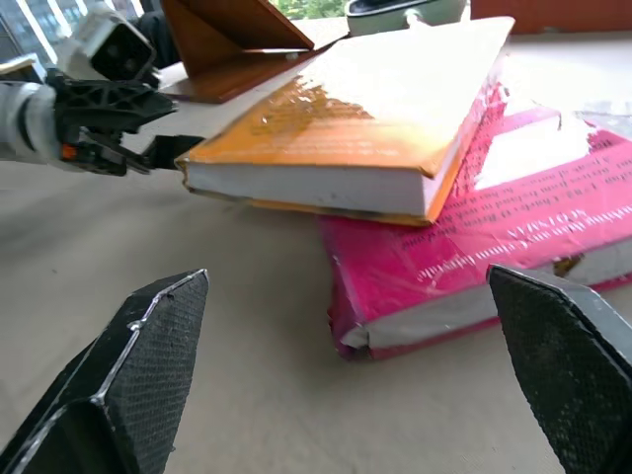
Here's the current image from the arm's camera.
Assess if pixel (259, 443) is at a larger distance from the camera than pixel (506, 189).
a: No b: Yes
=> a
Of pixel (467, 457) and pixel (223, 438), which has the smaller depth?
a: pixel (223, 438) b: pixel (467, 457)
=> b
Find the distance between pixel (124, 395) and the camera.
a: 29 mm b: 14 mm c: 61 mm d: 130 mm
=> c
